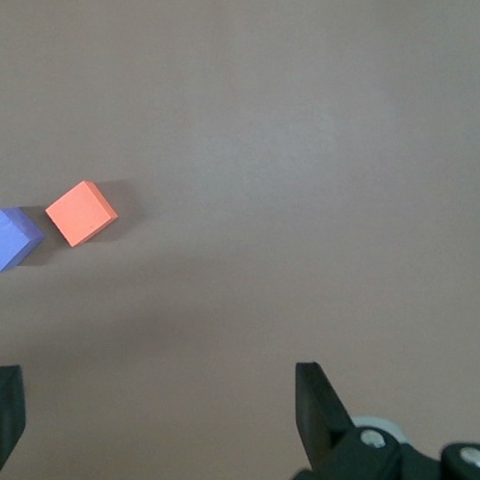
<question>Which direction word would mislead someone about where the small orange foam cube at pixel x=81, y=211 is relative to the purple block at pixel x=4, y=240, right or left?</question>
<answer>Left</answer>
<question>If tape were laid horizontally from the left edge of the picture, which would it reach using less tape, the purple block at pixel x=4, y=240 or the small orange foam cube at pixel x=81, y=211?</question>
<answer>The purple block</answer>
